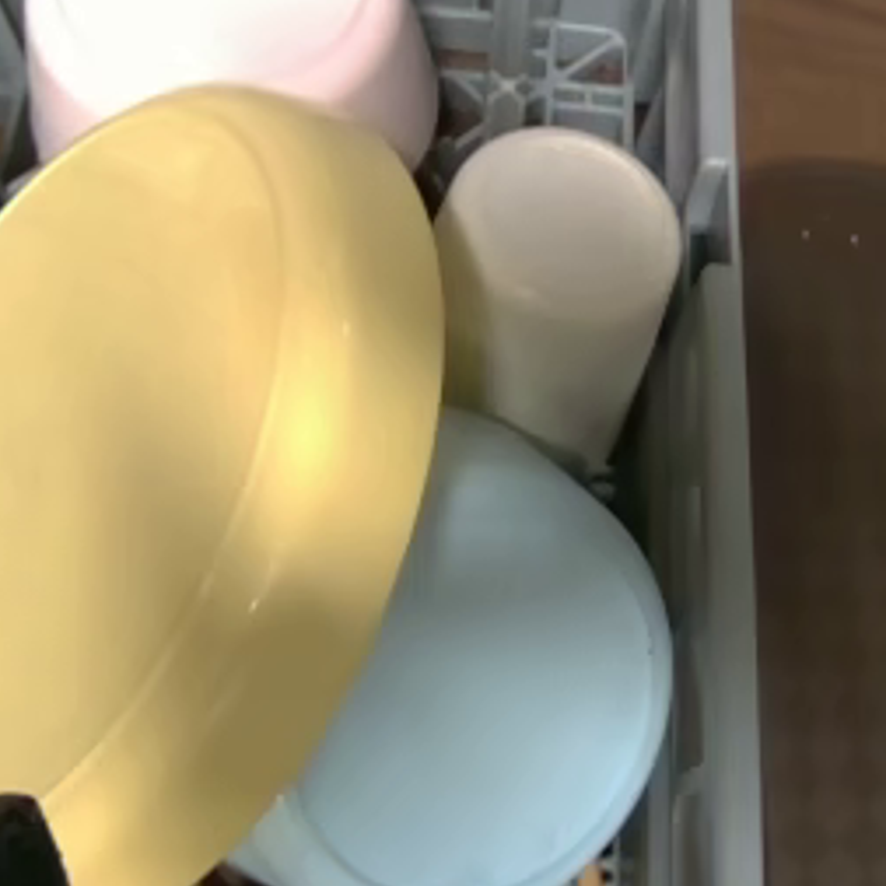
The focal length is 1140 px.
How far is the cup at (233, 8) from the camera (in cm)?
28.7
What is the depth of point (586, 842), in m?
0.24
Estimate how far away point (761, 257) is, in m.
0.39
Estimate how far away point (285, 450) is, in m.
0.18
